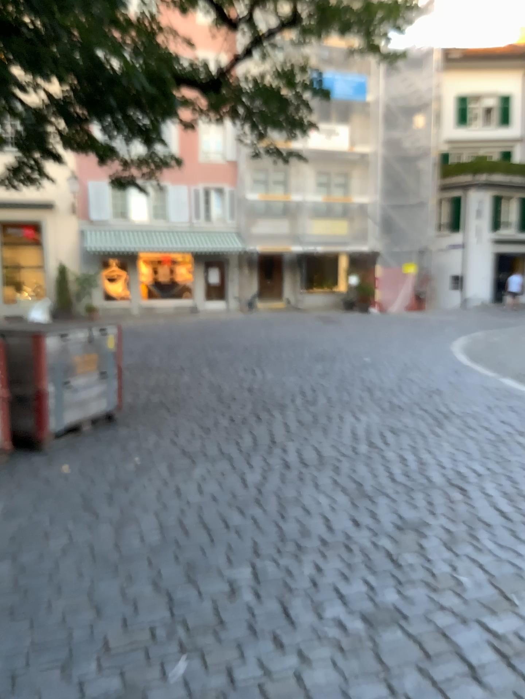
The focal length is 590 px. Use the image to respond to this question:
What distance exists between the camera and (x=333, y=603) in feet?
8.30

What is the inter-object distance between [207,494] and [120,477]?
721mm

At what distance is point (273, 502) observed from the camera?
12.3 feet

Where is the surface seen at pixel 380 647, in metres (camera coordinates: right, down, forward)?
(0.45, 1.16, 2.22)

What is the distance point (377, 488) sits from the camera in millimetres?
3965

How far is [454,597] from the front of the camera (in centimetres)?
257

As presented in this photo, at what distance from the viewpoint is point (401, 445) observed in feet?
16.3

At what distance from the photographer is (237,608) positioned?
2502 millimetres

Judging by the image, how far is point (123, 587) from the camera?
8.86 feet

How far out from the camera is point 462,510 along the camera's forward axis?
3.56m

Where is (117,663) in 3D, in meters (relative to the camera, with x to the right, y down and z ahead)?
(-0.53, 1.18, 2.15)

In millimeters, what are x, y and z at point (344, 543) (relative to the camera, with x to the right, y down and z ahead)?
(444, 1077, 3131)

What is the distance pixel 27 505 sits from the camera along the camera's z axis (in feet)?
12.1

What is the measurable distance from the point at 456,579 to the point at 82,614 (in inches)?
66.4

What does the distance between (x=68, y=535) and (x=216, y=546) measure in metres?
0.84
